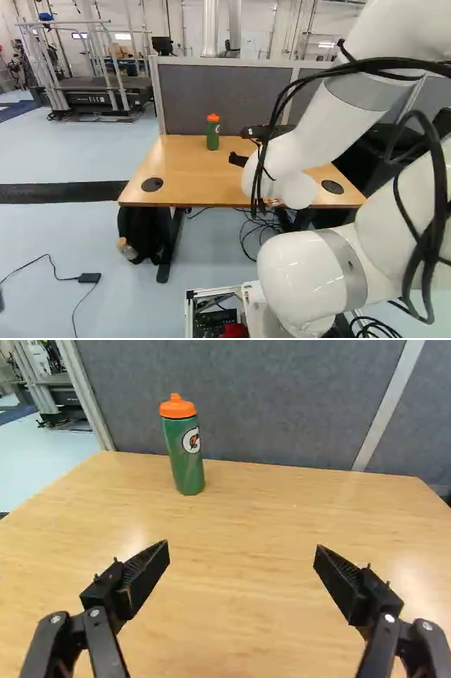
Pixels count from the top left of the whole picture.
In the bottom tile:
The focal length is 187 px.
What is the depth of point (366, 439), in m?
0.559
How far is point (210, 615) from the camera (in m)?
0.275
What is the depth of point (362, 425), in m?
0.536
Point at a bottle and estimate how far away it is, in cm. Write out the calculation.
Location: (185, 455)
Endpoints: (173, 393), (196, 494)
Size in the image = sqrt((196 - 173)**2 + (494 - 393)**2) = 104 px
Actual size ~ 22.5 cm
Depth = focal length * actual size / size in the image = 187 * 22.5 / 104 = 40.5 cm
